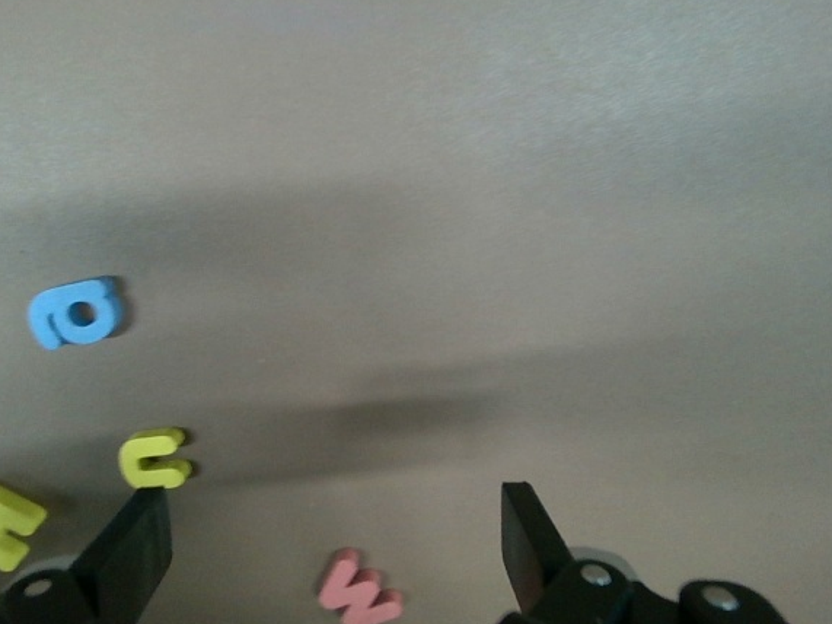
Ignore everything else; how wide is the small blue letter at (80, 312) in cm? 2.3 centimeters
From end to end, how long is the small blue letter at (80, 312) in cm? 3.5 centimeters
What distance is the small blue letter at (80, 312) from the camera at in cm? 21.6 centimeters
